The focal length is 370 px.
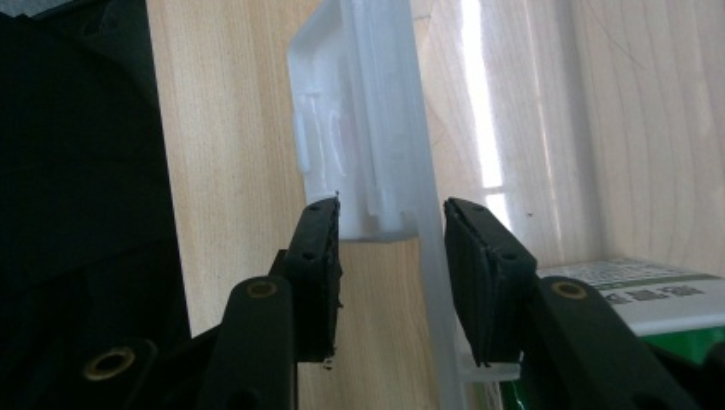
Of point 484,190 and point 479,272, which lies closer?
point 479,272

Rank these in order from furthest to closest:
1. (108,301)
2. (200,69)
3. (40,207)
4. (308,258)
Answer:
(108,301) → (40,207) → (200,69) → (308,258)

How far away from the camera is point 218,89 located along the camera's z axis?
7.14 inches

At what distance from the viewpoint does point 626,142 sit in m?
0.162

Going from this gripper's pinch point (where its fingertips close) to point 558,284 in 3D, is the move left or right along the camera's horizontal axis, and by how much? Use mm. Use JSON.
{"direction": "right", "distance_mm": 29}

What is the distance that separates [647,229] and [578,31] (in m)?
0.092

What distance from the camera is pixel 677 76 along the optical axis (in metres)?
0.160

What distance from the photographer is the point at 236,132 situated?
180mm

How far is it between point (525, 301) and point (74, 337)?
0.253 m

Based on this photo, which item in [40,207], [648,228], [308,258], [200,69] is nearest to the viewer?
[308,258]

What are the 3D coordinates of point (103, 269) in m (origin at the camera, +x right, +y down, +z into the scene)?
(-0.155, 0.039, 0.222)

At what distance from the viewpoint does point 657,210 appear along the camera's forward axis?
0.160 meters

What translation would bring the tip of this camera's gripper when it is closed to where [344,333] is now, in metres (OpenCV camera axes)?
(-0.017, 0.054, 0.062)

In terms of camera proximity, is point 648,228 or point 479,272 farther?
point 648,228

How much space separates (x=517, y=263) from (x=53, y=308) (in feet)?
0.820

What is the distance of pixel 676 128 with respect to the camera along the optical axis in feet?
0.524

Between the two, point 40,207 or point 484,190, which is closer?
point 484,190

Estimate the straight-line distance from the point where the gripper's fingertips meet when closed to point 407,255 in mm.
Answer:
63

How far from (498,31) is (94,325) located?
0.273 meters

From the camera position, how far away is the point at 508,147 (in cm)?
16.7

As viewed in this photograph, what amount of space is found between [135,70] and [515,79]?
0.821 feet

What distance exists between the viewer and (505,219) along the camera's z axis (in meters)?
0.167

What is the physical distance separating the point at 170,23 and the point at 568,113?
0.195m

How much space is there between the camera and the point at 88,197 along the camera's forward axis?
0.218m

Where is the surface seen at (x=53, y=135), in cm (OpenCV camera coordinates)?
(-17.8, -4.0, 21.3)

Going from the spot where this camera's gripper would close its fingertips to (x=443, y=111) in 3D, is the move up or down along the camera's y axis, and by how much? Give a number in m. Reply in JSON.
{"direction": "up", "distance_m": 0.049}

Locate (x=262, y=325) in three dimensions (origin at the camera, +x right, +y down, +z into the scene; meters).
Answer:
(-0.016, 0.020, 0.061)
